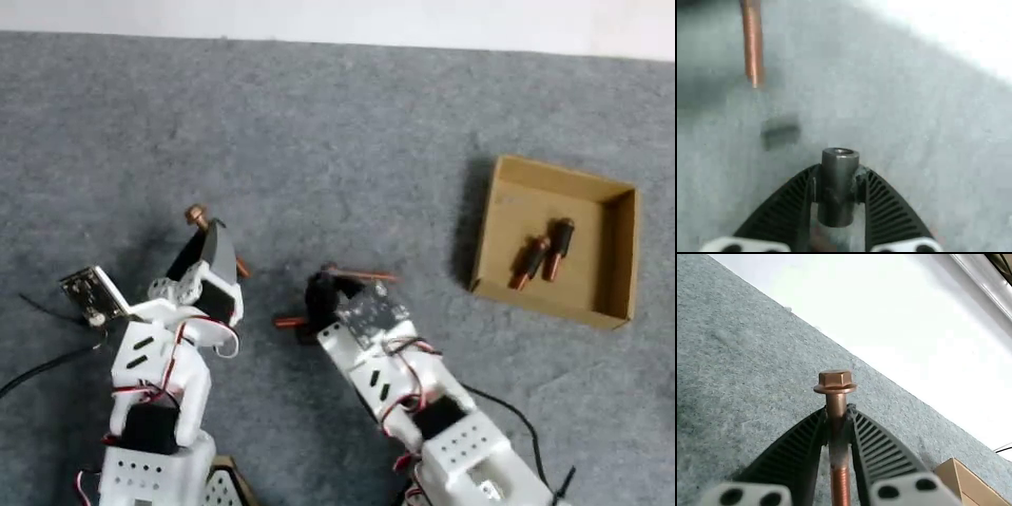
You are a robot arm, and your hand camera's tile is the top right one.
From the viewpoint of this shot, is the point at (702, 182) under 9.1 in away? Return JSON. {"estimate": true}
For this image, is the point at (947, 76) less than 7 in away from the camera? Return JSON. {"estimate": false}
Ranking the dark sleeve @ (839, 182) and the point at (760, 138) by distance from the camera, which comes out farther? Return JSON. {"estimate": "point at (760, 138)"}
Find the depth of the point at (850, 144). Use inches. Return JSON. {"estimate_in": 9.0}
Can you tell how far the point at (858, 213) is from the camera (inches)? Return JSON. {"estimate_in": 7.1}
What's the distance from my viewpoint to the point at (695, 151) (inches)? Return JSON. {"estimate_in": 7.9}
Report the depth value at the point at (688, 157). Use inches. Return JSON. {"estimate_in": 7.7}
